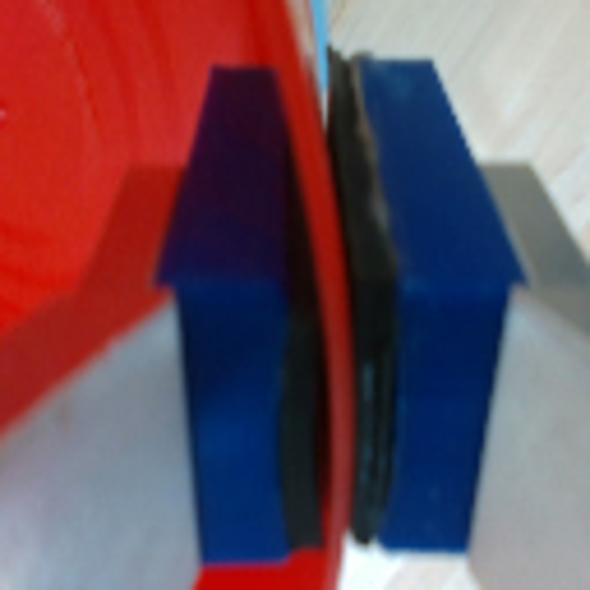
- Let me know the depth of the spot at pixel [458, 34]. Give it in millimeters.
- Along the camera's viewing axis, the spot at pixel [458, 34] is 320 mm out.
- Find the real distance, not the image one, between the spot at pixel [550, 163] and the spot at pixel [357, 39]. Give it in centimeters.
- Between the spot at pixel [550, 163] and the spot at pixel [357, 39], the distance is 12.9 cm.
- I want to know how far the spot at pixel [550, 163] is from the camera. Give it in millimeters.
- The camera sees the spot at pixel [550, 163] at a depth of 341 mm.
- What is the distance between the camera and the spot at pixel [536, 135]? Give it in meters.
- The z-distance from the camera to the spot at pixel [536, 135] is 0.336 m.
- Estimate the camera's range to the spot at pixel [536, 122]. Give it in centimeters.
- The spot at pixel [536, 122] has a depth from the camera of 33.5 cm.
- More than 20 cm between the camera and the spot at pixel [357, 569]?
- yes
